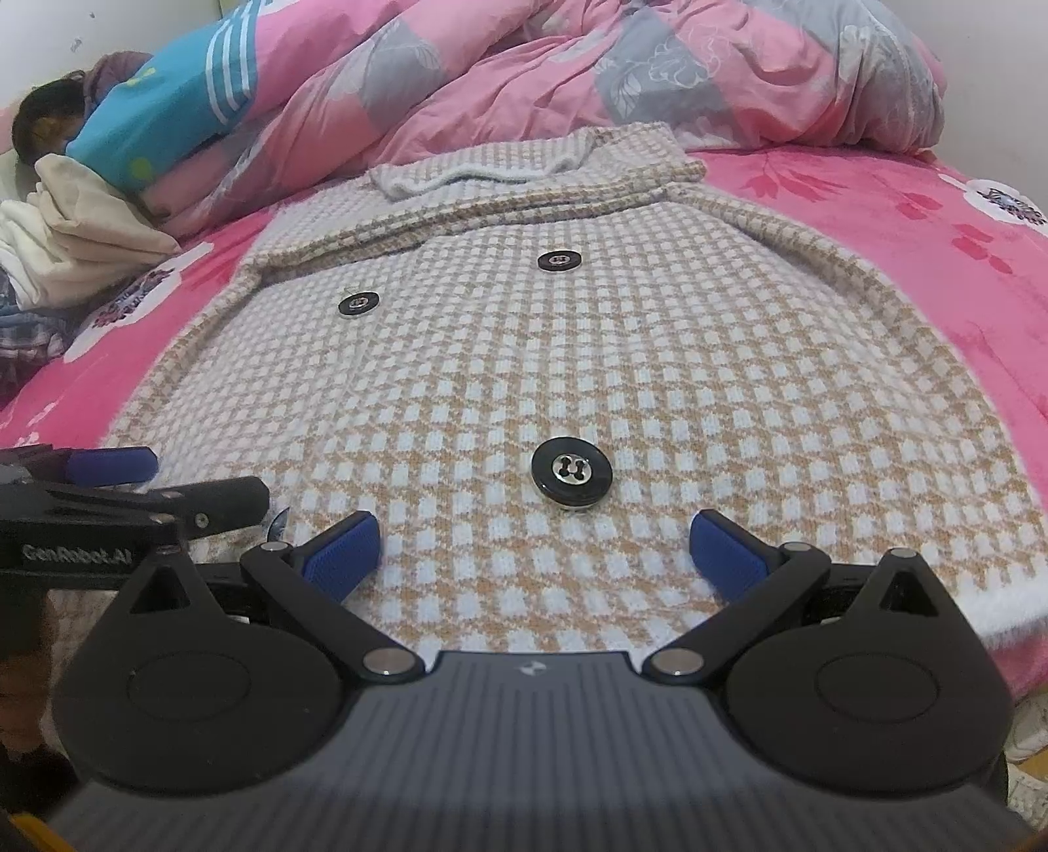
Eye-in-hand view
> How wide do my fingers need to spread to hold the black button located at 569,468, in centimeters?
It measures about 2.8 centimeters.
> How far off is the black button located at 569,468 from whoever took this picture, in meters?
That's 0.160 meters.
